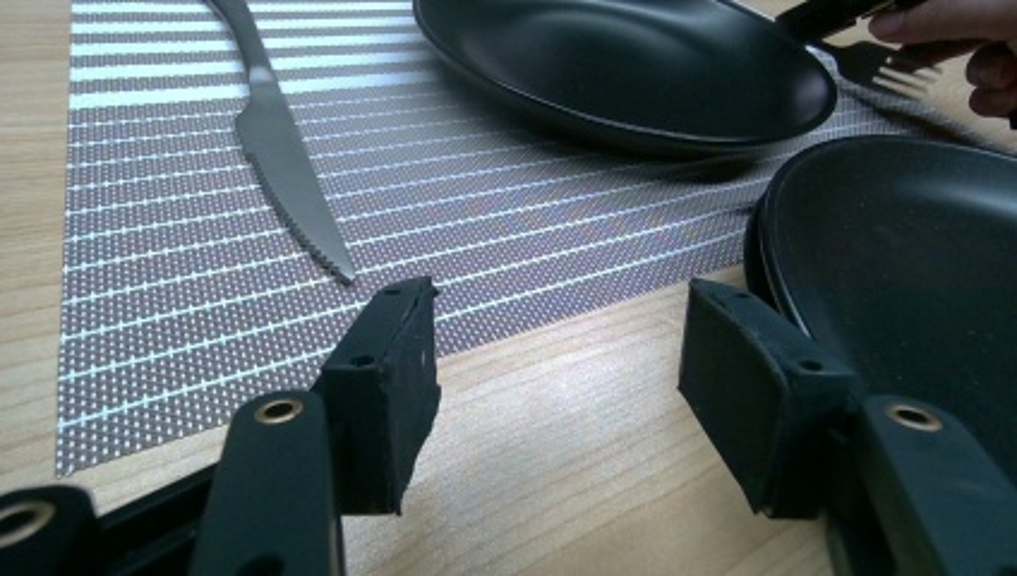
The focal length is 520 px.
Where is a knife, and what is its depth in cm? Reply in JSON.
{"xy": [267, 126], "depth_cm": 19.9}
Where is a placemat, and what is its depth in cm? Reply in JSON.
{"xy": [552, 226], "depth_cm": 18.7}
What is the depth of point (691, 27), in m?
0.318
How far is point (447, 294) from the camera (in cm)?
15.7
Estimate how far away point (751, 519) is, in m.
0.123
